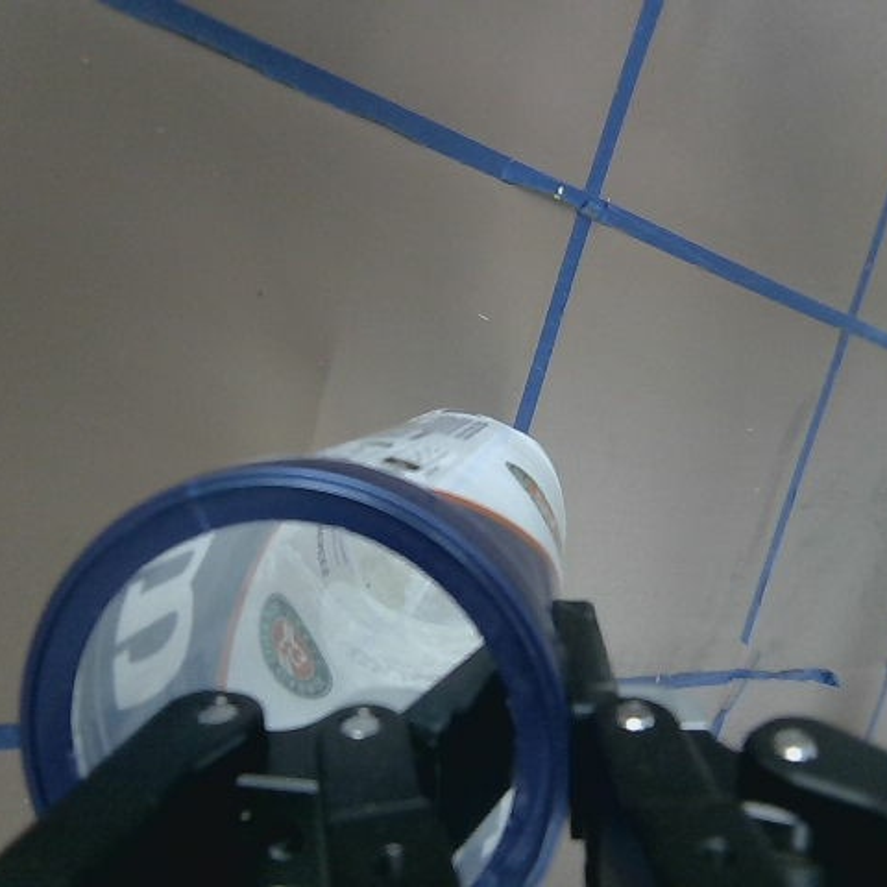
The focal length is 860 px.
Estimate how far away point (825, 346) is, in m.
0.53
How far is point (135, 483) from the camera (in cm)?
28.5
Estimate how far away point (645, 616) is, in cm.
48.6
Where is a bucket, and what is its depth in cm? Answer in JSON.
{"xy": [313, 586], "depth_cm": 19.2}
